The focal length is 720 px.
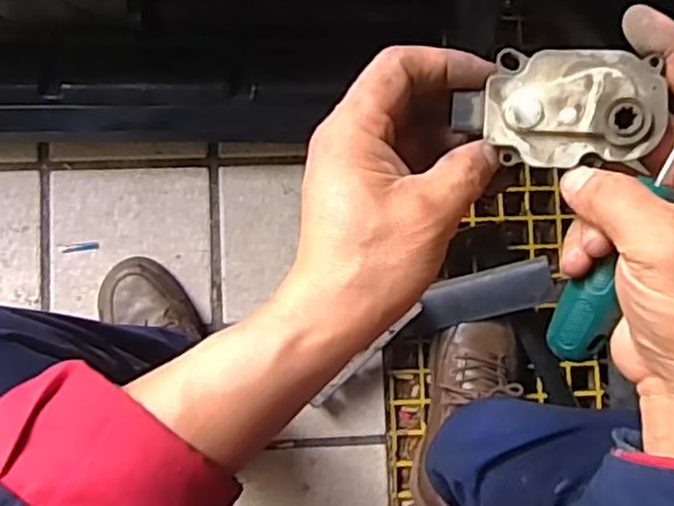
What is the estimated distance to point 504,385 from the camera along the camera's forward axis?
83.6 cm

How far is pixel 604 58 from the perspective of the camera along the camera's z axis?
0.32 meters

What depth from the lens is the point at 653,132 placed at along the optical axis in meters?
0.32

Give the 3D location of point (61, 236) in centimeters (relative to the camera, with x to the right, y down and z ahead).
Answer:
(-34.8, -2.1, 90.8)

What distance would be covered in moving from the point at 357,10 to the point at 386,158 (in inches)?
22.17

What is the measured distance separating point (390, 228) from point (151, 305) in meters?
0.60

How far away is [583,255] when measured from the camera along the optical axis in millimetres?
331

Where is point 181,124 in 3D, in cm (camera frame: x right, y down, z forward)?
(-18.8, -15.6, 87.1)

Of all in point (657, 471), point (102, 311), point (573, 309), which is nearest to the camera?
point (657, 471)

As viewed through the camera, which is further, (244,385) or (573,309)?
(573,309)

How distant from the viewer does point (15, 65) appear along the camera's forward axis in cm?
86.2

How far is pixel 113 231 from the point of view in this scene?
91.1 cm

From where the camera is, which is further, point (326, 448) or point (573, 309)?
point (326, 448)

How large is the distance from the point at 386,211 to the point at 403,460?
66.7cm

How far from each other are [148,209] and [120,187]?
0.04 m

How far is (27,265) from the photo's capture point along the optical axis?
91.2cm

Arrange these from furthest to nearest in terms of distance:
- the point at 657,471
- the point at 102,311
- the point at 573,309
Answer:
1. the point at 102,311
2. the point at 573,309
3. the point at 657,471

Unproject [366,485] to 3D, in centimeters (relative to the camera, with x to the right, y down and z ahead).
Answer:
(3.7, 29.3, 90.2)

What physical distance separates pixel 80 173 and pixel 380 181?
2.295 ft

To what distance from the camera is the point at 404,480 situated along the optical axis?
90.8cm

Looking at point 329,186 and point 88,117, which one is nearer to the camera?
point 329,186

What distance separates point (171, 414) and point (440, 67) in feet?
0.65

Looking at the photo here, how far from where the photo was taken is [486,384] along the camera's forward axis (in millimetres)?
827
